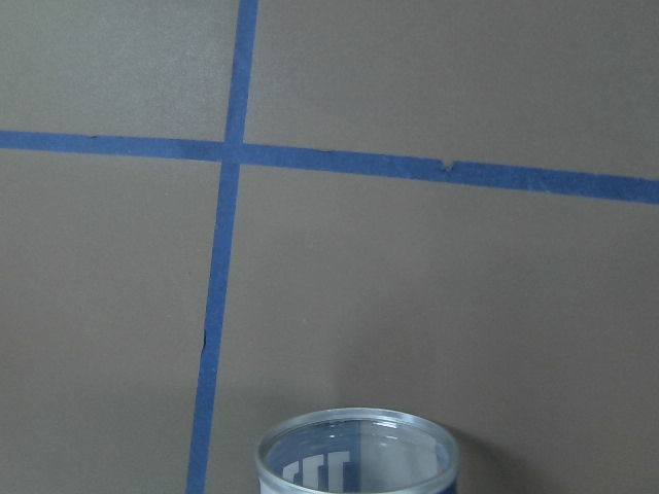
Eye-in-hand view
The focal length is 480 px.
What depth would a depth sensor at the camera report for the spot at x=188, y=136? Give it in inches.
9.5 in.
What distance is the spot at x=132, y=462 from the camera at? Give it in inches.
9.9 in.
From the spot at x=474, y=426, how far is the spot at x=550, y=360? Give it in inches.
1.7 in.
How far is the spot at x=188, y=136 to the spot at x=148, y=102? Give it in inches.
1.2 in.
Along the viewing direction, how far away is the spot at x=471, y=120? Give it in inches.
8.1 in.
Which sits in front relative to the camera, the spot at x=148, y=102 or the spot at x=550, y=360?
The spot at x=550, y=360.
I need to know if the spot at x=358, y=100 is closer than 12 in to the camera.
Yes.
